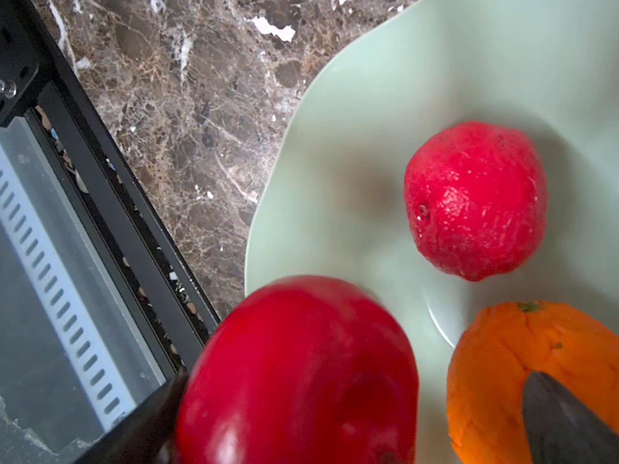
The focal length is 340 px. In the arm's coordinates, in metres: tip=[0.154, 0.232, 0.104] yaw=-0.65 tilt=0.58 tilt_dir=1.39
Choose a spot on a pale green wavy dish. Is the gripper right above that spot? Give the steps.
Pale green wavy dish: at (533, 38)
Spot straight below the gripper: (359, 389)
Gap right in the picture ≈ 0.053 m
Gap up in the picture ≈ 0.104 m
Picture right, in the arm's axes = (cos(yaw), sin(yaw)) = (cos(-0.65), sin(-0.65)) = (0.796, -0.605)
Picture up, in the arm's axes = (-sin(yaw), cos(yaw)) = (0.605, 0.796)
Move = gap right × picture right + gap up × picture up = 0.053 × (0.796, -0.605) + 0.104 × (0.605, 0.796) = (0.105, 0.051) m
Goal = tip + move = (0.154, 0.232) + (0.105, 0.051) = (0.259, 0.283) m
Length of the move = √(0.105² + 0.051²) = 0.117 m
Lined up (within 0.02 m)? 0.117 ≥ 0.02, so no
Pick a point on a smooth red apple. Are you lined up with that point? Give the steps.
Smooth red apple: at (301, 382)
Spot straight below the gripper: (359, 389)
Gap right in the picture ≈ -0.003 m
Gap up in the picture ≈ 0.015 m
Picture right, in the arm's axes = (cos(yaw), sin(yaw)) = (cos(-0.65), sin(-0.65)) = (0.796, -0.605)
Picture up, in the arm's axes = (-sin(yaw), cos(yaw)) = (0.605, 0.796)
Move = gap right × picture right + gap up × picture up = -0.003 × (0.796, -0.605) + 0.015 × (0.605, 0.796) = (0.007, 0.014) m
Goal = tip + move = (0.154, 0.232) + (0.007, 0.014) = (0.161, 0.246) m
Length of the move = √(0.007² + 0.014²) = 0.016 m
Lined up (within 0.02 m)? 0.016 < 0.02, so yes
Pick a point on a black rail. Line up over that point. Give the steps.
Black rail: at (85, 117)
Spot straight below the gripper: (359, 389)
Gap right in the picture ≈ -0.241 m
Gap up in the picture ≈ 0.108 m
Picture right, in the arm's axes = (cos(yaw), sin(yaw)) = (cos(-0.65), sin(-0.65)) = (0.796, -0.605)
Picture up, in the arm's axes = (-sin(yaw), cos(yaw)) = (0.605, 0.796)
Move = gap right × picture right + gap up × picture up = -0.241 × (0.796, -0.605) + 0.108 × (0.605, 0.796) = (-0.126, 0.232) m
Goal = tip + move = (0.154, 0.232) + (-0.126, 0.232) = (0.028, 0.464) m
Length of the move = √((-0.126)² + 0.232²) = 0.264 m
Already lined up (within 0.02 m)? 0.264 ≥ 0.02, so no
